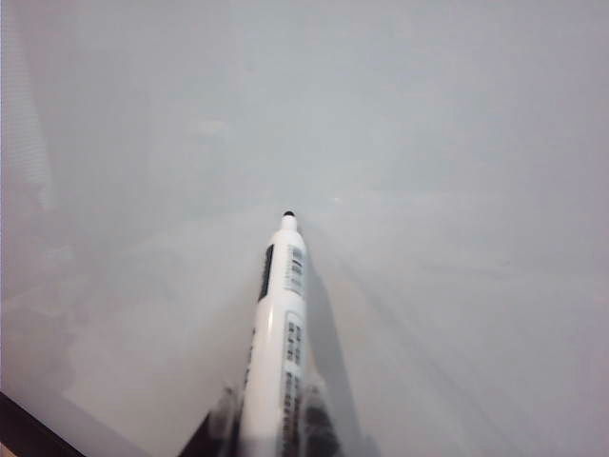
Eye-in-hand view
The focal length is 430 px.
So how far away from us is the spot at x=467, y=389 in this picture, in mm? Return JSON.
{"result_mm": 175}
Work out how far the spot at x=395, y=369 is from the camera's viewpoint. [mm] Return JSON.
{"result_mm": 192}
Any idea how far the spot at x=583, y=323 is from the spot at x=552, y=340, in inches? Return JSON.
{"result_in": 0.5}
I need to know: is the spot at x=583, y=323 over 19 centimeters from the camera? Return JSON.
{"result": false}
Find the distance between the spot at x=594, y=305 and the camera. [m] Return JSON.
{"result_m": 0.145}
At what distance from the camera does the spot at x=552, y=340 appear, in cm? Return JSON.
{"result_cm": 15.5}
